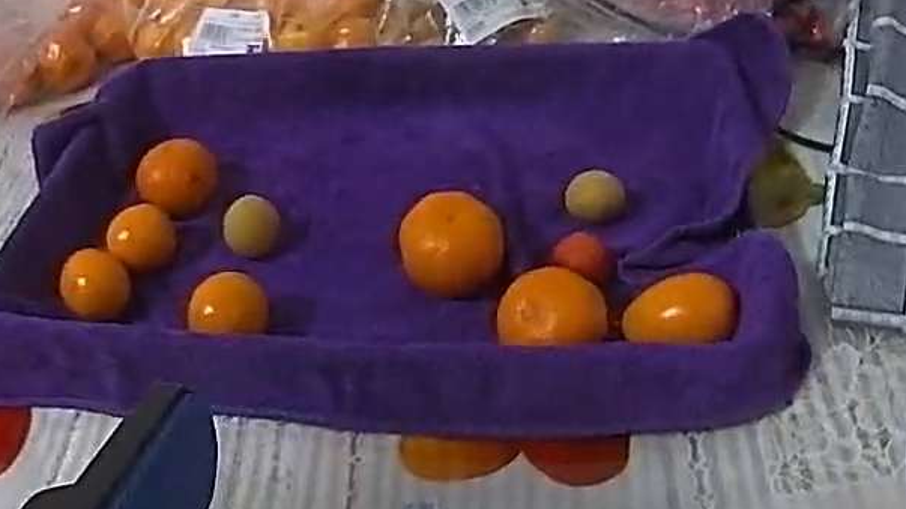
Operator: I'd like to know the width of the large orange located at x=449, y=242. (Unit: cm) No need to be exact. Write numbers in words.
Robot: Four centimetres.
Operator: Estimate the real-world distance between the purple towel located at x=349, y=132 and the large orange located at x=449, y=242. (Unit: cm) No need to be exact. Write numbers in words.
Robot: Fourteen centimetres.
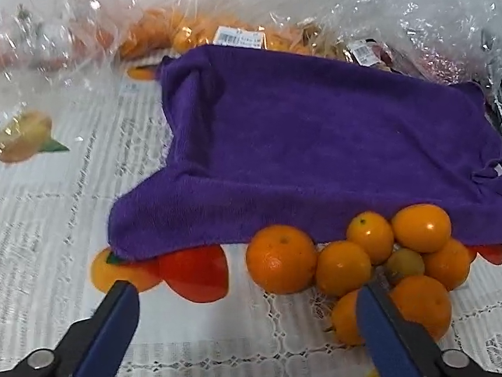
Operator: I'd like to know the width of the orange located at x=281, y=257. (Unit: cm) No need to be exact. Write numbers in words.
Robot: Four centimetres.
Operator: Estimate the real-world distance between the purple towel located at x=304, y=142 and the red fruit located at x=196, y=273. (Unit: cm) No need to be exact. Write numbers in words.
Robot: Sixteen centimetres.
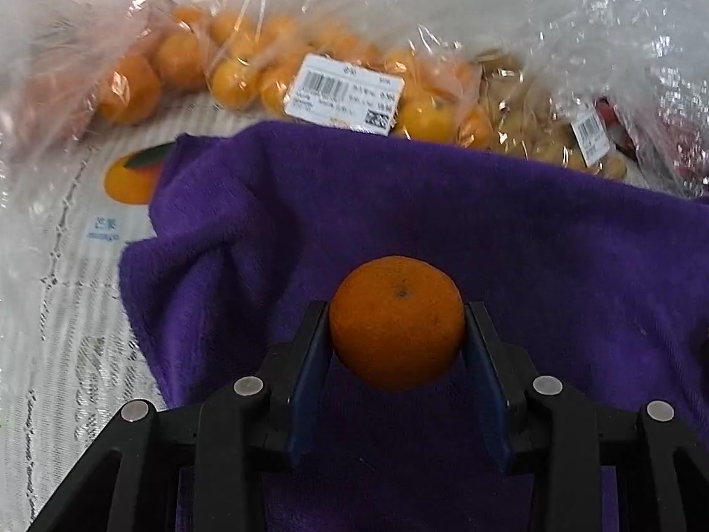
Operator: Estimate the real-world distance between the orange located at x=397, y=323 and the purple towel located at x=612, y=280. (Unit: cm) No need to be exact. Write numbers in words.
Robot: Fifteen centimetres.
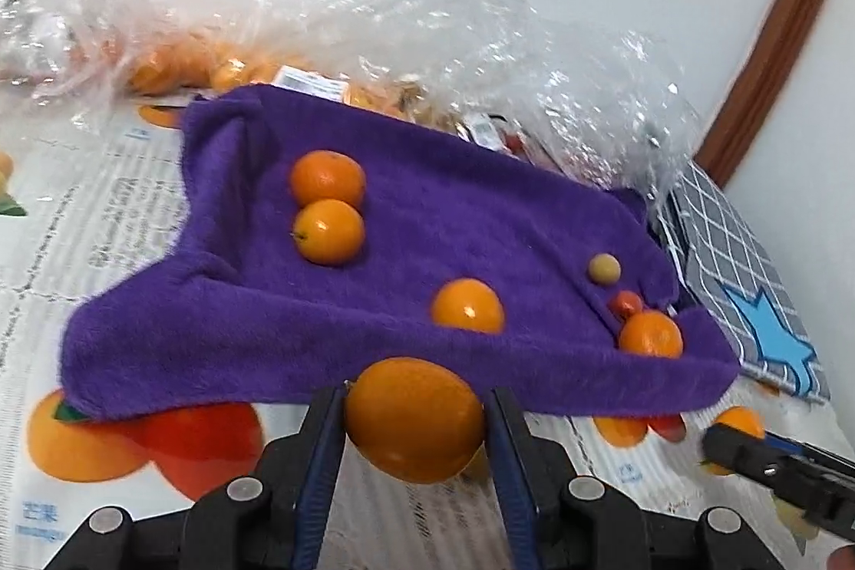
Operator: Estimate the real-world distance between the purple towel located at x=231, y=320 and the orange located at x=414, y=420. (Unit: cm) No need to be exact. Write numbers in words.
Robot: Seven centimetres.
